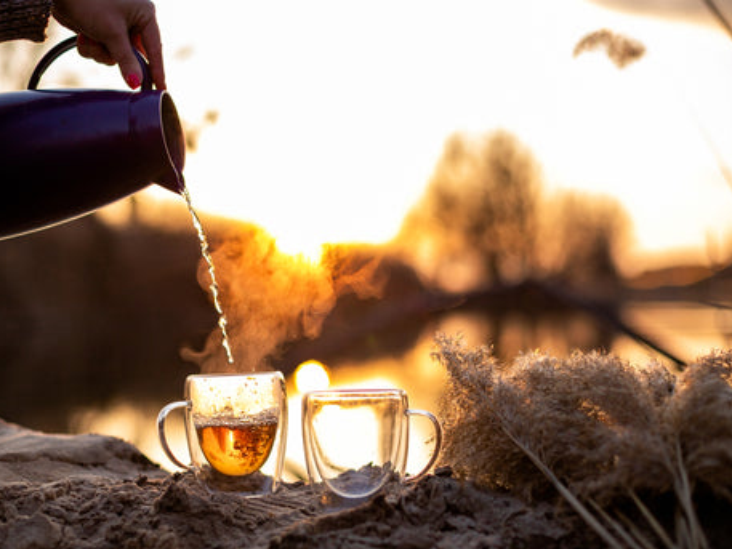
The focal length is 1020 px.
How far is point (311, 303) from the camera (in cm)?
147.2
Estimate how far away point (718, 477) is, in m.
0.72
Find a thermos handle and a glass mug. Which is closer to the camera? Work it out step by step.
Thermos handle: at (66, 48), depth ≈ 98.6 cm
Glass mug: at (359, 439), depth ≈ 83.0 cm
Depths: 83.0 < 98.6
Closer: glass mug
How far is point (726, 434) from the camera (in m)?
0.73
